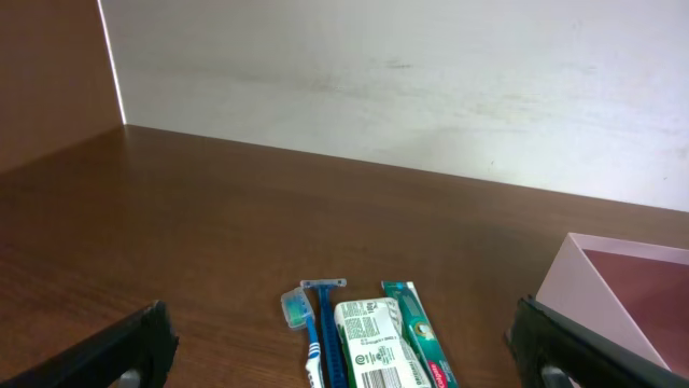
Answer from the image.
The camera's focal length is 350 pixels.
Straight-line range from the fingertips to the toothbrush located at <297, 310>: 23.1 centimetres.
